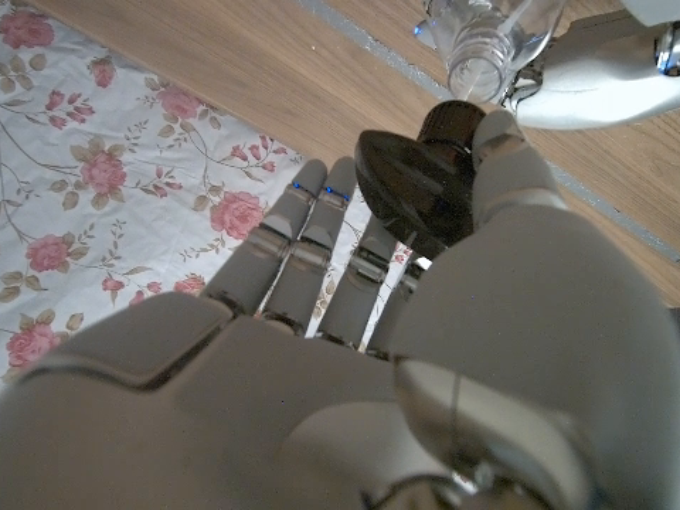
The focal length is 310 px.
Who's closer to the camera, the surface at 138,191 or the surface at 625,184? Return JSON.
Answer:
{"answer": "surface at 625,184"}
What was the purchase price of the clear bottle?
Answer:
The photo cannot tell.
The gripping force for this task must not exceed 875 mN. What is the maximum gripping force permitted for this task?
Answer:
The maximum permitted gripping force is 875 mN.
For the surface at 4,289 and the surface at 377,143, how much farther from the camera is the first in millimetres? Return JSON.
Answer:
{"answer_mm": 324}
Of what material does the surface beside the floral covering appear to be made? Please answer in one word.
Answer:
Wood
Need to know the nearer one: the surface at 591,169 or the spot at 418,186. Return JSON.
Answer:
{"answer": "spot at 418,186"}
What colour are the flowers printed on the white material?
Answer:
The printed flowers are pink.
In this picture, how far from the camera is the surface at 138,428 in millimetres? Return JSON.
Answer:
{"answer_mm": 50}
